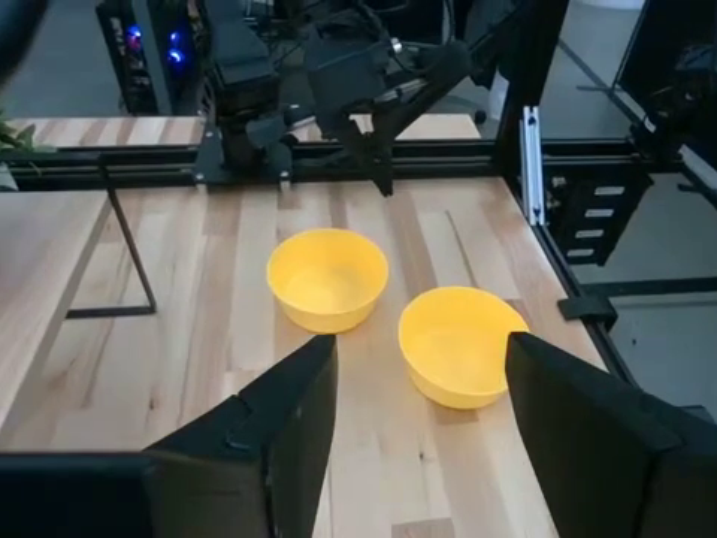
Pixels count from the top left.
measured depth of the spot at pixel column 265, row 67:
54.6 centimetres
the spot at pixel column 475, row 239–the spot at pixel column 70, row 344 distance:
44.5 centimetres
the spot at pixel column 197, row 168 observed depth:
63.5 centimetres
